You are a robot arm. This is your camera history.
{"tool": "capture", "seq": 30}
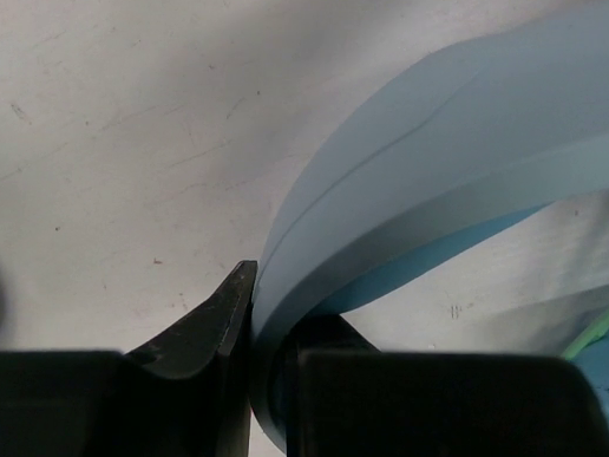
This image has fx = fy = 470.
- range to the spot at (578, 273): 17.2 centimeters
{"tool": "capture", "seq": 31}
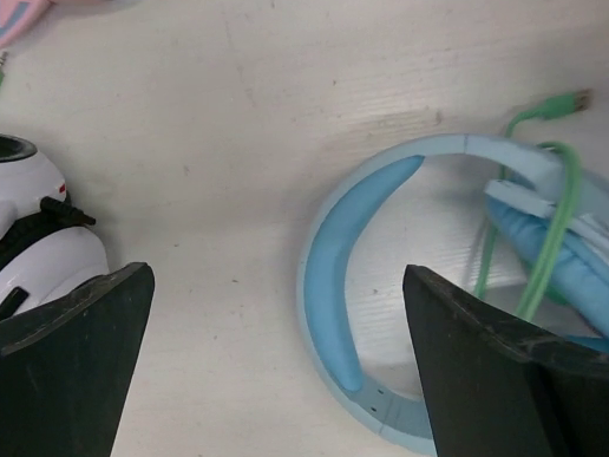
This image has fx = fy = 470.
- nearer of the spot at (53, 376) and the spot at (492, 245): The spot at (53, 376)
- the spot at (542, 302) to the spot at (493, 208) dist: 10.1 centimeters
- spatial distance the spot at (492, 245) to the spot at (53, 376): 27.0 centimeters
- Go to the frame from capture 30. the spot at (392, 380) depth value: 3.5 centimeters
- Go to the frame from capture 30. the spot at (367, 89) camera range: 15.4 centimeters
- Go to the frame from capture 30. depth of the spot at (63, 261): 20.9 centimeters
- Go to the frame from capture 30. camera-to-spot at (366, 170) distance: 7.3 centimeters
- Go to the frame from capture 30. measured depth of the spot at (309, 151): 16.7 centimeters
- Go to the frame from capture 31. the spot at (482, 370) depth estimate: 9.1 centimeters
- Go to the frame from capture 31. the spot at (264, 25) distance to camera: 29.3 centimeters
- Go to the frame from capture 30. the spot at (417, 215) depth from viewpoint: 6.6 centimeters
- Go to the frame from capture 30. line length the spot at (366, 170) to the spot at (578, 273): 13.8 centimeters
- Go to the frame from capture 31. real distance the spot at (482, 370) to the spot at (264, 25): 26.3 centimeters
